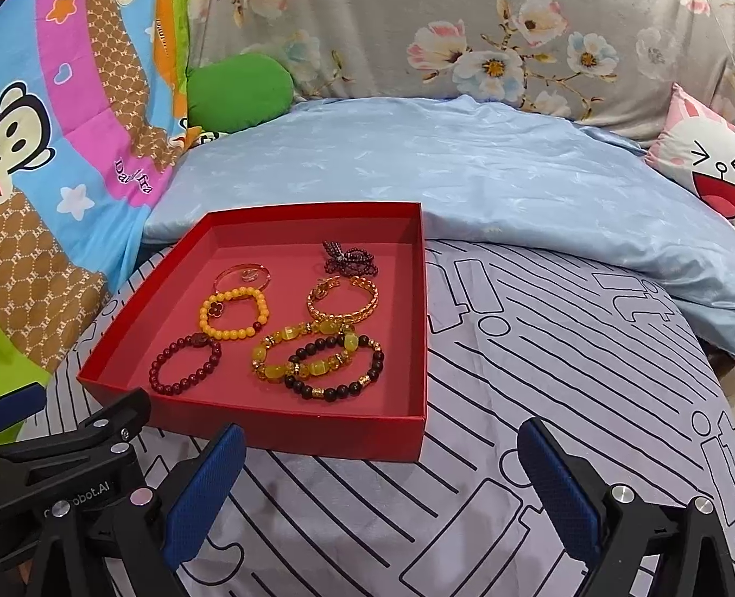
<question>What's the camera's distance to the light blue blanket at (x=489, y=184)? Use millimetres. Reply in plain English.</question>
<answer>The camera sees the light blue blanket at (x=489, y=184) at a depth of 397 millimetres.</answer>
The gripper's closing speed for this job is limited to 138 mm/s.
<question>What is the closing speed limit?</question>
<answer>The closing speed limit is 138 mm/s.</answer>
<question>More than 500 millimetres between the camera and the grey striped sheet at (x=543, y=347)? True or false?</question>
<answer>false</answer>
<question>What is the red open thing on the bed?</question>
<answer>A box</answer>
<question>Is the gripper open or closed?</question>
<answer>It is open.</answer>
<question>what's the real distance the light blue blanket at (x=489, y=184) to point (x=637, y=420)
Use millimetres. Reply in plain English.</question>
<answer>Measured point to point, the light blue blanket at (x=489, y=184) and point (x=637, y=420) are 327 millimetres apart.</answer>
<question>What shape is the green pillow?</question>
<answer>The green pillow is rounded.</answer>
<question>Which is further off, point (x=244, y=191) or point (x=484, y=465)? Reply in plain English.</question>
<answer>Out of point (x=244, y=191) and point (x=484, y=465), the one further from the camera is point (x=244, y=191).</answer>
